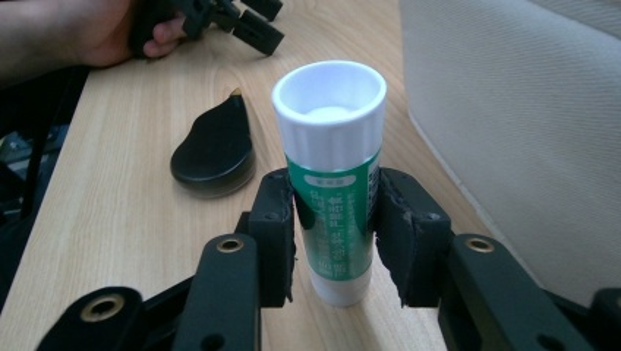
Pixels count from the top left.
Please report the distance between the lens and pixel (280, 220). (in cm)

7.3 cm, roughly.

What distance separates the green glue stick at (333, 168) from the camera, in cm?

Close to 7.1 cm.

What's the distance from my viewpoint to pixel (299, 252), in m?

Maybe 0.145 m.

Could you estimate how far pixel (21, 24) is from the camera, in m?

About 0.259 m from the camera.

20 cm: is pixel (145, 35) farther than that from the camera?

Yes.

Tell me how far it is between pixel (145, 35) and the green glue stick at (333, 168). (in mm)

It's about 304 mm.

